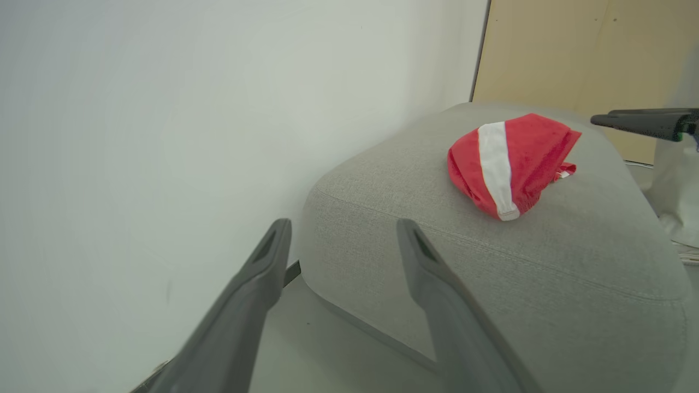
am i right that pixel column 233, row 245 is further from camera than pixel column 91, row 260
yep
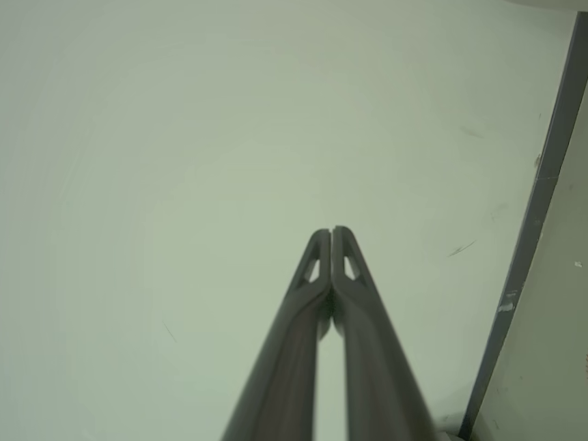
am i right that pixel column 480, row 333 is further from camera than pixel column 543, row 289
yep
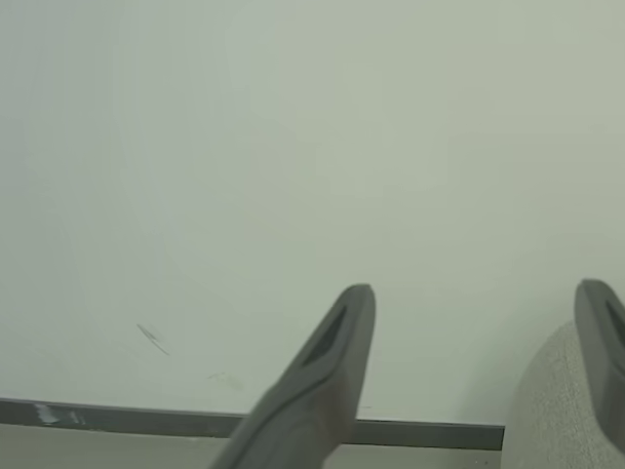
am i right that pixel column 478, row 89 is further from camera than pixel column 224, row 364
nope
